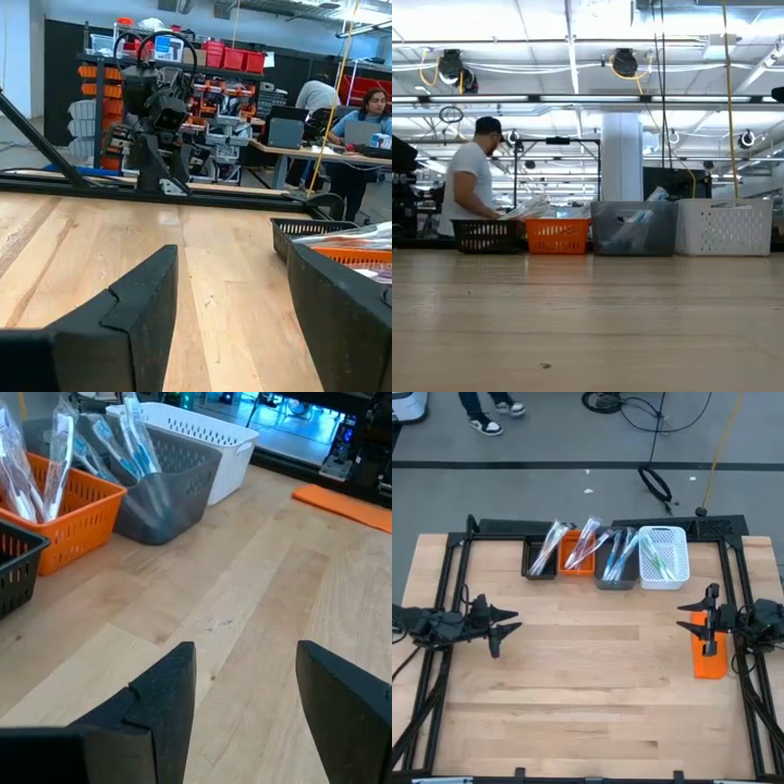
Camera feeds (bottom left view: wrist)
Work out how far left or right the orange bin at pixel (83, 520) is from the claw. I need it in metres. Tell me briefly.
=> Roughly 0.122 m to the left for the orange bin at pixel (83, 520).
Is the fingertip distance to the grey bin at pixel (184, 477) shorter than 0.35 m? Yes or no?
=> Yes
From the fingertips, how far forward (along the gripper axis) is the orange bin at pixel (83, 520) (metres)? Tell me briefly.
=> 0.211 m in the pointing direction.
